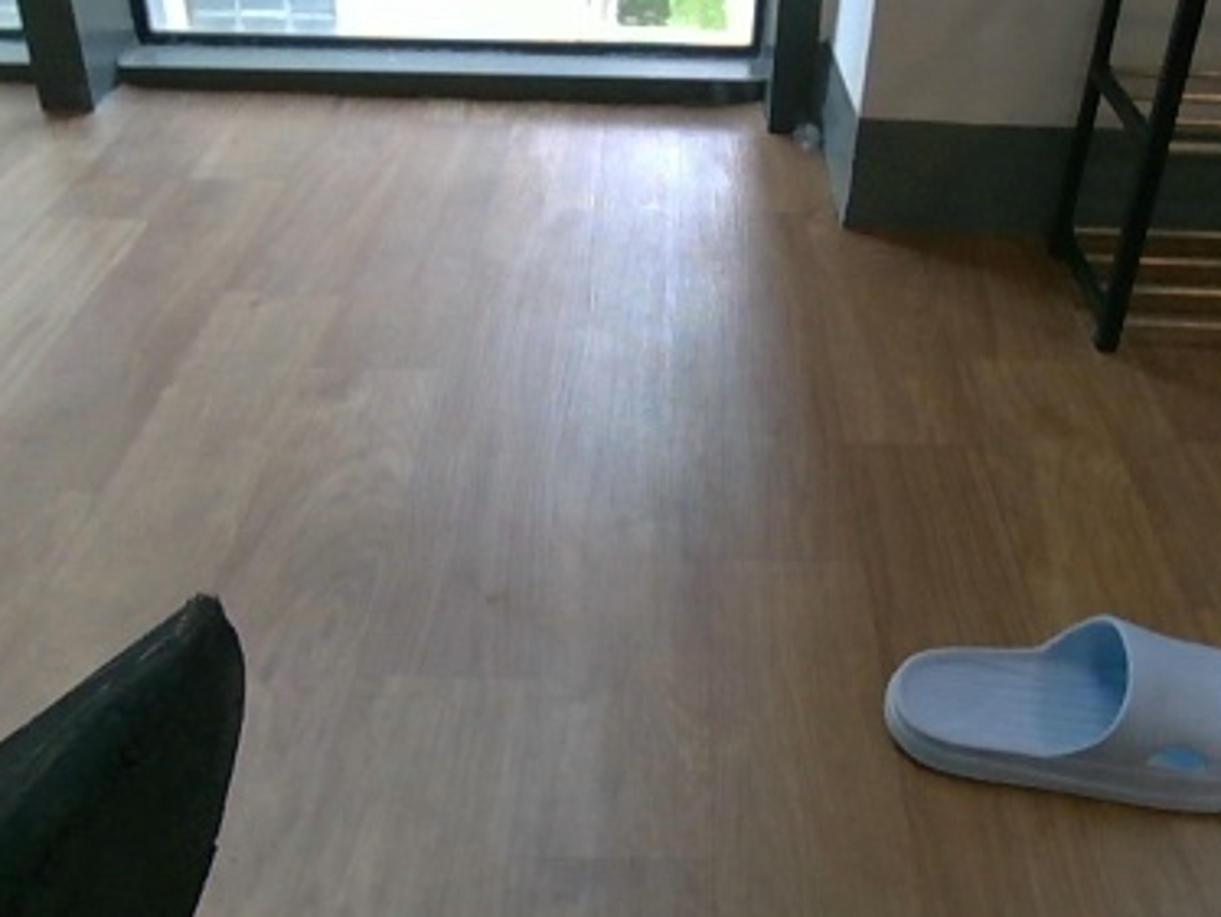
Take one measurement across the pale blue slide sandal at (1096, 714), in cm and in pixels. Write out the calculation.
True size ≈ 10.2 cm
Opposite edges: (1084, 793), (1112, 619)
Size in the image = √((1112 - 1084)² + (793 - 619)²) = 176 px
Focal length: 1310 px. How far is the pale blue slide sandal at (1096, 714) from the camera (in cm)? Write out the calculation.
Depth = focal length × true size / size in the image = 1310 × 10.2 / 176 = 75.9 cm
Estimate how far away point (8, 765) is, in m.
0.078
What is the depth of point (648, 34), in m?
1.826
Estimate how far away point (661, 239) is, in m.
1.290
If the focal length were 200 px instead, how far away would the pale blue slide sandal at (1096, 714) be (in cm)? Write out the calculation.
Depth = focal length × true size / size in the image = 200 × 10.2 / 176 = 11.6 cm
